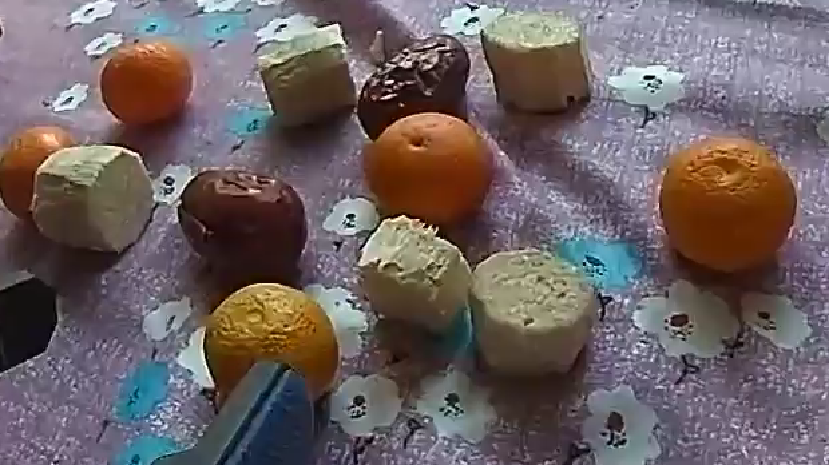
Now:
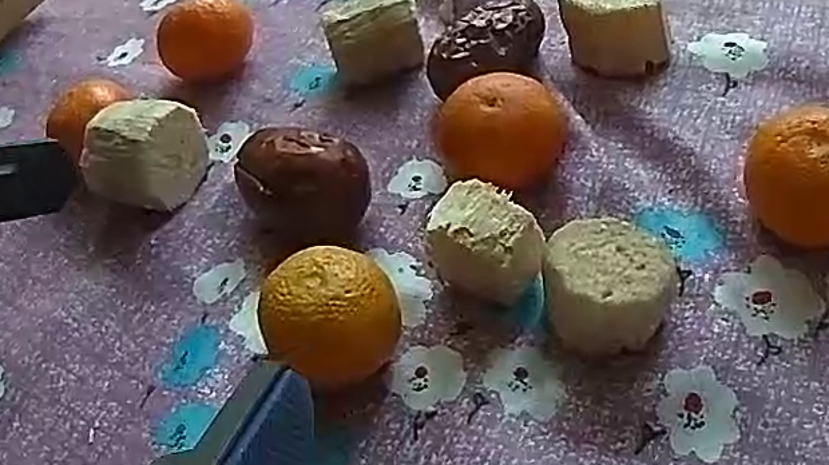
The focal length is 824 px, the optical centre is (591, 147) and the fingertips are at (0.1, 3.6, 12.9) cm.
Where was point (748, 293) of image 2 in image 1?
[666, 316]
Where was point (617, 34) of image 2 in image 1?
[538, 71]
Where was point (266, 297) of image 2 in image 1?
[211, 333]
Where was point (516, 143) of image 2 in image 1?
[443, 180]
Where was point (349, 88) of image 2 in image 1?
[285, 130]
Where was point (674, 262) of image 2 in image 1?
[594, 289]
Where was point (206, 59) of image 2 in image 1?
[148, 103]
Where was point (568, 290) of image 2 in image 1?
[493, 319]
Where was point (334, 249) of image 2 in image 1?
[273, 286]
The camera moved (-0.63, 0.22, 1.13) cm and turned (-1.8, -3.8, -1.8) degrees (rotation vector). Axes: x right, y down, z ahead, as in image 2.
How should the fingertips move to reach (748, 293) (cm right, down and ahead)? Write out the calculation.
Match in image 1: (666, 316)
Lens distortion: small
With the camera's turn undone = (666, 316) rotated by (1.8, 3.8, 1.8) degrees = (716, 294)
Shift in x = 716 - 748 = -32 px
Pixels from centre = 716 - 591 = 125 px
Depth = (focal length * move right - pixels from centre * move ahead) / shift = (824 * (-0.63) - 125 * 1.13) / (-32) = (-519.12 - 141.25) / (-32) = -660.37 / (-32) = 20.6 cm
Right of the camera = (x - centre x) * depth / focal length = (748 - 591) * 20.6 / 824 = 3.9 cm
Down from the camera = (y - centre y) * depth / focal length = (293 - 147) * 20.6 / 824 = 3.7 cm
Offset = (right, down, depth) - fingertips = (3.9, 3.7, 20.6) - (0.1, 3.6, 12.9) = (3.8, 0.1, 7.7) cm
Would closing now pinch that exact spot? no
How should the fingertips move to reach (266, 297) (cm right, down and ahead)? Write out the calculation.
Match in image 1: (211, 333)
Lens distortion: too large to triangulate
Depth ~ 17.4 cm
Right of the camera ~ -7.4 cm
Down from the camera ~ 3.4 cm
Offset = (right, down, depth) - fingertips = (-7.4, 3.4, 17.4) - (0.1, 3.6, 12.9) = (-7.5, -0.2, 4.5) cm
Would closing now pinch that exact spot? no
